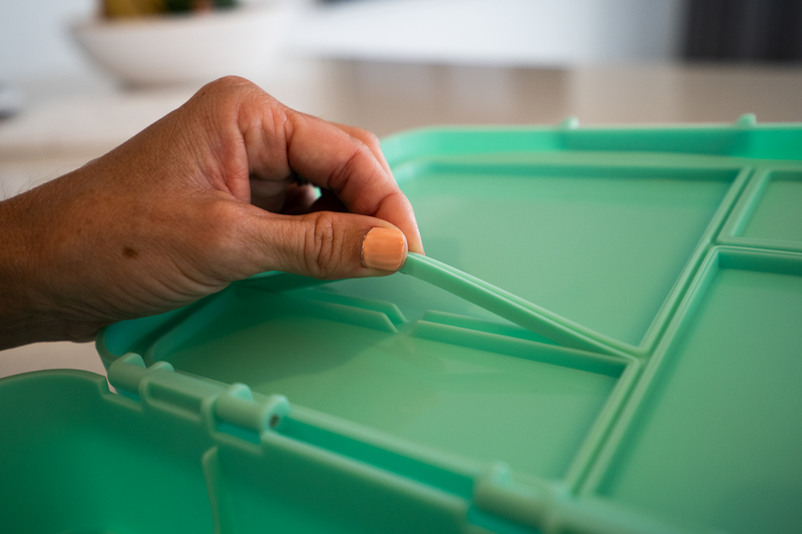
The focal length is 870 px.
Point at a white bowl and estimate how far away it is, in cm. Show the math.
Location: (186, 44)
Endpoints: (86, 50), (283, 38)
Apparent span = sqrt((283 - 86)^2 + (50 - 38)^2) = 197 px
Real span: about 23.0 cm
Depth = focal length * real span / apparent span = 870 * 23.0 / 197 = 101.6 cm
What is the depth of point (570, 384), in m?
0.403
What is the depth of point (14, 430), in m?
0.421
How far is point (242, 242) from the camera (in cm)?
43.5
